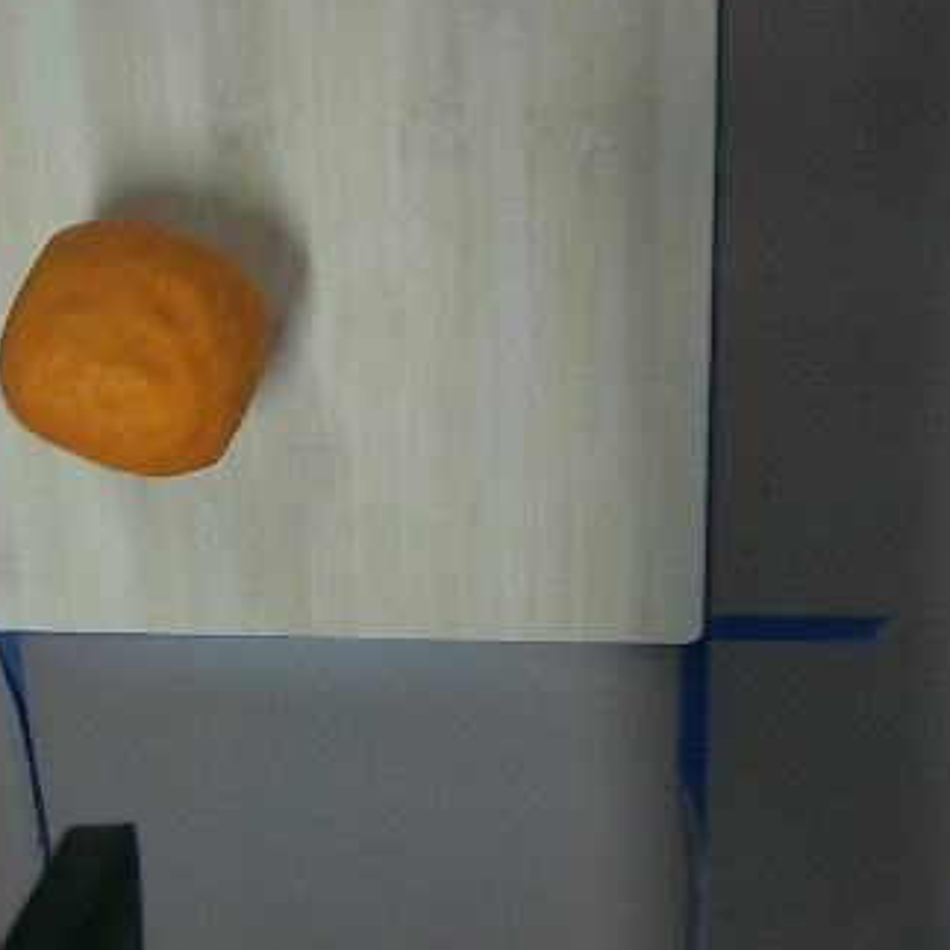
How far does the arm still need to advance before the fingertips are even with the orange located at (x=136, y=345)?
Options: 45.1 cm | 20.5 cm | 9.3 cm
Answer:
20.5 cm
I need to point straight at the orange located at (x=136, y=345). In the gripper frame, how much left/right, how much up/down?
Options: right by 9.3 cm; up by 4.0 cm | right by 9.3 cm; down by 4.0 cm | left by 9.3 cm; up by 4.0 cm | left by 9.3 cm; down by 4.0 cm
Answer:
left by 9.3 cm; up by 4.0 cm
